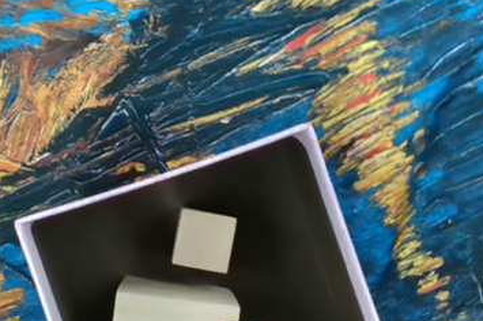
**Question:** How wide do my fingers need to spread to hold the small cube @ (207,229), in cm?
**Answer:** about 2.9 centimetres

**Question:** Need depth of the larger tan wooden block @ (168,312) from the camera. Measure in cm.
**Answer:** about 30.0 centimetres

